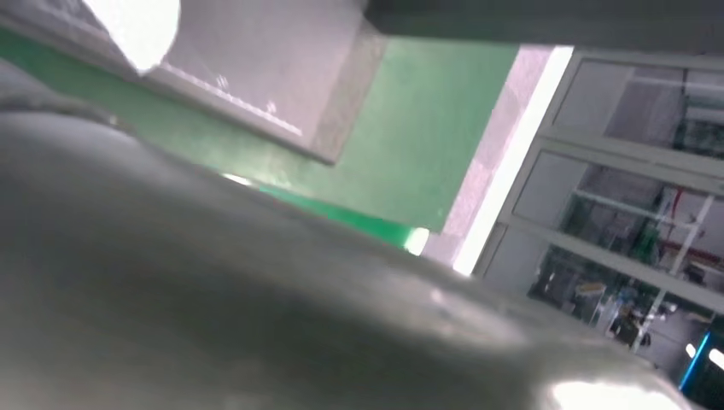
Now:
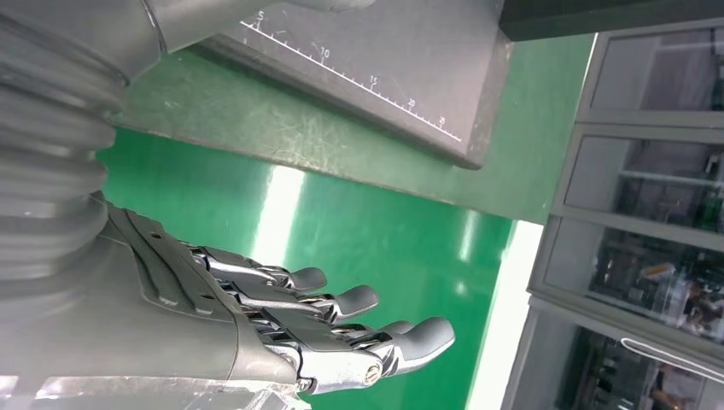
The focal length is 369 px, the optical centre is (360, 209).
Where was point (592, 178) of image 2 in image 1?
[548, 192]
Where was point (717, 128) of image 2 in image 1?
[667, 164]
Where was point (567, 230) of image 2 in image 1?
[516, 239]
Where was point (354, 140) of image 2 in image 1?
[162, 113]
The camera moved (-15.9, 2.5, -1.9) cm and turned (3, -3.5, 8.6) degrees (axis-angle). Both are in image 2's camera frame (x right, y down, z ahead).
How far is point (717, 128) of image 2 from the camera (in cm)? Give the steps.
In image 1: (667, 164)
Lens distortion: small
Corrected for the turn = (667, 164) rotated by (-3, 3.5, -8.6) degrees = (695, 132)
Shift in x = 695 - 717 = -22 px
Pixels from centre = 695 - 360 = 335 px
Depth = (focal length * move right - pixels from centre * move ahead) / shift = (369 * (-15.9) - 335 * (-1.9)) / (-22) = (-5867.1 - (-636.5)) / (-22) = -5230.6 / (-22) = 237.8 cm
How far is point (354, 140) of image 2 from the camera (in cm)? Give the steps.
In image 1: (162, 113)
Lens distortion: small
Corrected for the turn = (162, 113) rotated by (-3, 3.5, -8.6) degrees = (182, 164)
Shift in x = 182 - 354 = -172 px
Pixels from centre = 182 - 360 = -178 px
Depth = (focal length * move right - pixels from centre * move ahead) / shift = (369 * (-15.9) - (-178) * (-1.9)) / (-172) = (-5867.1 - 338.2) / (-172) = -6205.3 / (-172) = 36.1 cm
